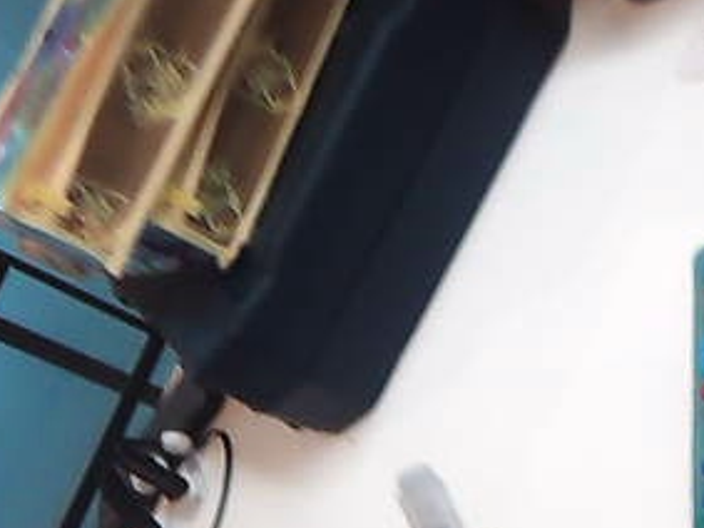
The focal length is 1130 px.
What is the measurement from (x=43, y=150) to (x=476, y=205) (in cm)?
21.3

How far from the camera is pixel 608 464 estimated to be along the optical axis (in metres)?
0.411

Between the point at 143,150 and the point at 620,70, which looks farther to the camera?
the point at 143,150

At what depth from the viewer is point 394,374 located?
23.25 inches

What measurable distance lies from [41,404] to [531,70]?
223.6cm

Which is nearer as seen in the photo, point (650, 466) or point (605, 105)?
point (650, 466)

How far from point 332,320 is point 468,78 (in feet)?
0.458

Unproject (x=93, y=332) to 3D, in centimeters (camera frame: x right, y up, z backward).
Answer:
(-59.9, -16.2, -270.0)

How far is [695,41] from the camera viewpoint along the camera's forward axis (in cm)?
49.4

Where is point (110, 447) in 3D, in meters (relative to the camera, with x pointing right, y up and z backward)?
(-0.547, -0.418, -2.613)

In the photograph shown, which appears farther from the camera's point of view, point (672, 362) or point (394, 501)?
point (394, 501)

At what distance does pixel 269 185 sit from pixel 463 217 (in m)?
0.104

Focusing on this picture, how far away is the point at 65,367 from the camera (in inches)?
104.97

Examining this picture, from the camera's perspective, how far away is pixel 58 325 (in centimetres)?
266.7

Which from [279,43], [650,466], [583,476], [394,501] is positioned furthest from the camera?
[279,43]

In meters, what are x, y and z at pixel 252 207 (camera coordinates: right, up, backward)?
(-0.051, 0.029, -0.603)

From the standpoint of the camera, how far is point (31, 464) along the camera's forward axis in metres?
2.614

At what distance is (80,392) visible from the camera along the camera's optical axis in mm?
2673

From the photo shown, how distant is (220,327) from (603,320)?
20.7cm

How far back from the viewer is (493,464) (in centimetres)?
47.6

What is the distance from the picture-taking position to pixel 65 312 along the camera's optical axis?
105.49 inches

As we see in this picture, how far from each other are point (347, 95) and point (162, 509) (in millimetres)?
365

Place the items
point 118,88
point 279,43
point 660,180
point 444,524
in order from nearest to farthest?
point 444,524
point 660,180
point 118,88
point 279,43
